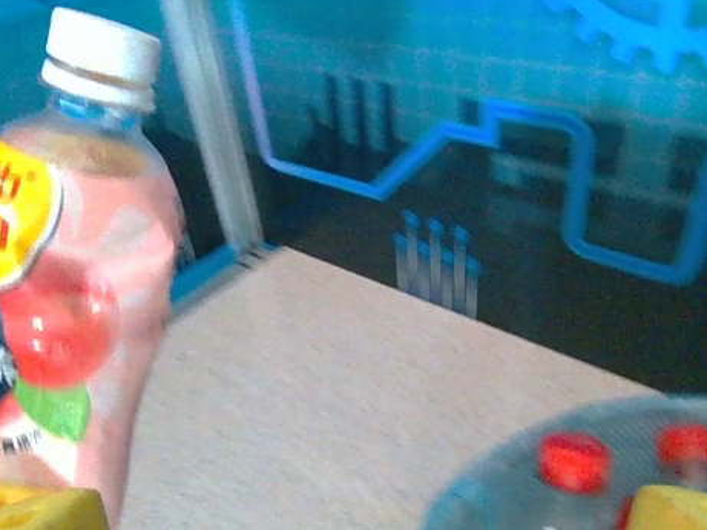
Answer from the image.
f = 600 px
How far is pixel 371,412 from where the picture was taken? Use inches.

26.6 inches

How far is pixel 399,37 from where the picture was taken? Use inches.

26.0 inches

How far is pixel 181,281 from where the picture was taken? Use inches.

38.0 inches

